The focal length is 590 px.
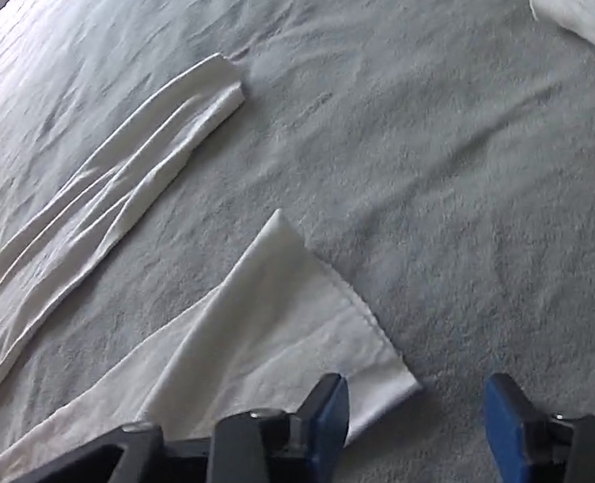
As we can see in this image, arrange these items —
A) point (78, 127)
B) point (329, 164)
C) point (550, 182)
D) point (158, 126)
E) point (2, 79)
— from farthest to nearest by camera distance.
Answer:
1. point (2, 79)
2. point (78, 127)
3. point (158, 126)
4. point (329, 164)
5. point (550, 182)

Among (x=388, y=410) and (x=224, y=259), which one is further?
(x=224, y=259)

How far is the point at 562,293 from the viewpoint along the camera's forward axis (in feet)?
0.516

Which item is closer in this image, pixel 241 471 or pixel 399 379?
pixel 241 471

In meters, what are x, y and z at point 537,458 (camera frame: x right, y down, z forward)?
(0.037, 0.035, 0.084)

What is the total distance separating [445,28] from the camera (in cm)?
25.2

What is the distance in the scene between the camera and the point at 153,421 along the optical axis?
0.707 feet

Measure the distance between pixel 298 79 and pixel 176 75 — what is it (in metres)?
0.119

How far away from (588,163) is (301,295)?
11.0 centimetres

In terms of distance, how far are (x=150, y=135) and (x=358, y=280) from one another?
0.201 meters

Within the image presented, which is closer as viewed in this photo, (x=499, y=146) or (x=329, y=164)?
(x=499, y=146)

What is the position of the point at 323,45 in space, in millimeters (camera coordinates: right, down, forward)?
(11, -104, 302)

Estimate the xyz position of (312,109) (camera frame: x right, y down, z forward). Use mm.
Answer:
(6, -62, 275)

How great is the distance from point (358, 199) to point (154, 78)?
23.5cm

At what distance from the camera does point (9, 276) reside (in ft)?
1.247

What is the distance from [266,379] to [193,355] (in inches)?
1.32

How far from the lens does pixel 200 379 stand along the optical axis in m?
0.216

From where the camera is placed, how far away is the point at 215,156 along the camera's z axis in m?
0.301

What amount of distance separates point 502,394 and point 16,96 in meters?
0.688

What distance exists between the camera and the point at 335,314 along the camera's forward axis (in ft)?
0.659

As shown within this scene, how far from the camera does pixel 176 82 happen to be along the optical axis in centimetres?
34.8

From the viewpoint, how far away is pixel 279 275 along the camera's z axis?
0.222 m

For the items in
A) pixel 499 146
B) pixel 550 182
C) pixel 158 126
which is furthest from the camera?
pixel 158 126
